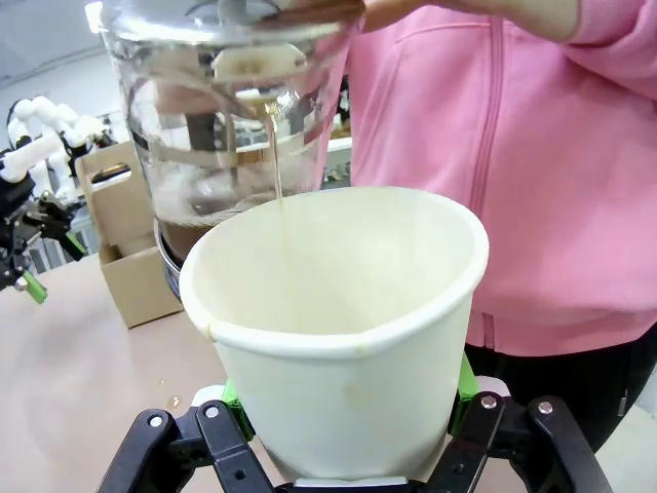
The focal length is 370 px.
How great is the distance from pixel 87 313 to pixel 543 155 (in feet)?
1.935

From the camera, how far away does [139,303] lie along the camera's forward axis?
0.428 m

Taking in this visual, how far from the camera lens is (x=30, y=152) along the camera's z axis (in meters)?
0.284

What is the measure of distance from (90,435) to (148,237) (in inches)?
12.15

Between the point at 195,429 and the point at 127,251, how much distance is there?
490 millimetres

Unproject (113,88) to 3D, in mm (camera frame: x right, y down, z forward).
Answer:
(-3455, -2658, 4889)

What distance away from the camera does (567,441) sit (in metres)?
0.071

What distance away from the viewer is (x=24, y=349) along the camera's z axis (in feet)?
1.301

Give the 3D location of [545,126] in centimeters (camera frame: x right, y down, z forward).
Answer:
(14.5, -8.5, 21.0)

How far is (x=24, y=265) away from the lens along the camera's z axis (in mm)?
317

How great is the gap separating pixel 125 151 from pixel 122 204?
0.243ft

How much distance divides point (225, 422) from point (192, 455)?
0.055 ft

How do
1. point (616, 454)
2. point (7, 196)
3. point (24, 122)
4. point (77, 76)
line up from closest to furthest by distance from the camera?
1. point (7, 196)
2. point (616, 454)
3. point (24, 122)
4. point (77, 76)

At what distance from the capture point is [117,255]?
1.655ft

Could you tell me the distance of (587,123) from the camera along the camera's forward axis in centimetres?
19.5

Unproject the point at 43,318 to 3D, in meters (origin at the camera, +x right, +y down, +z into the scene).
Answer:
(-0.463, 0.105, 0.475)

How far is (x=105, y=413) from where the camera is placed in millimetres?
293

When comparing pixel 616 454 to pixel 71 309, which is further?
pixel 616 454

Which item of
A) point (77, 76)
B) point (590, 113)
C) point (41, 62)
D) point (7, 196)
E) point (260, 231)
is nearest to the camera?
point (260, 231)

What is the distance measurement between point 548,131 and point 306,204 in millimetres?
184

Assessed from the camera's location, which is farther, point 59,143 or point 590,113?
point 59,143

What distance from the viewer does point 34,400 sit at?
305mm

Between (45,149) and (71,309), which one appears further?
(71,309)
